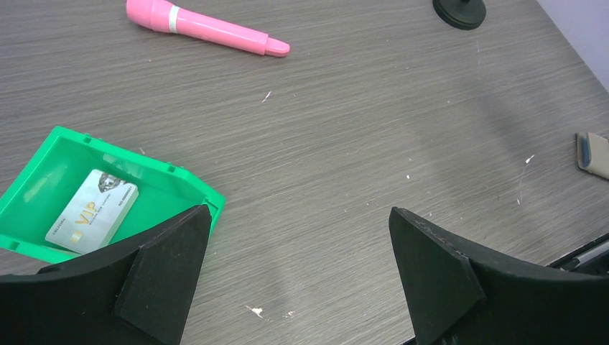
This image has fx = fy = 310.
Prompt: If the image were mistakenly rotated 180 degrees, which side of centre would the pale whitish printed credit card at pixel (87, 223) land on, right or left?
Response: right

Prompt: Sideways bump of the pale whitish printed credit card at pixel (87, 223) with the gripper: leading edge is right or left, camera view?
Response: left

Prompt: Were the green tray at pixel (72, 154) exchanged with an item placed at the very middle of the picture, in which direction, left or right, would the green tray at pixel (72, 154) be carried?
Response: right

